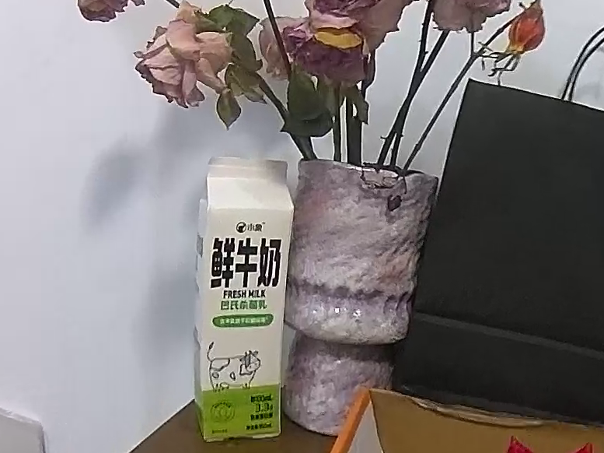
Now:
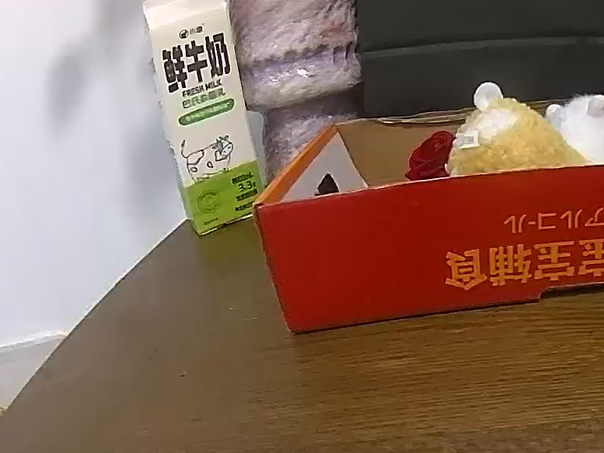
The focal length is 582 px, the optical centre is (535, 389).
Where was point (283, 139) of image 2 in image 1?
[311, 368]
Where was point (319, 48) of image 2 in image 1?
[373, 293]
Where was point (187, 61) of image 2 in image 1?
[237, 258]
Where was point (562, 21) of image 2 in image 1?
out of view
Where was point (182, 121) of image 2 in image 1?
[216, 321]
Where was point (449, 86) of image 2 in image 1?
[490, 375]
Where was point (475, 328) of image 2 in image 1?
out of view
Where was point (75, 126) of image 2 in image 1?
[109, 231]
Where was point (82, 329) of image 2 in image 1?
out of view
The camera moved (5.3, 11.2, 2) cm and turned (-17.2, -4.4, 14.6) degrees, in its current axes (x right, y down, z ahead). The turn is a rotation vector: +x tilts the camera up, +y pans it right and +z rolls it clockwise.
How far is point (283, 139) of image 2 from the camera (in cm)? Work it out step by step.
Match in image 1: (311, 368)
Lens distortion: too large to triangulate
Estimated depth ≈ 46.4 cm
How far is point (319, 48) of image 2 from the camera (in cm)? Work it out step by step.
Match in image 1: (373, 293)
Lens distortion: too large to triangulate
Estimated depth ≈ 41.2 cm
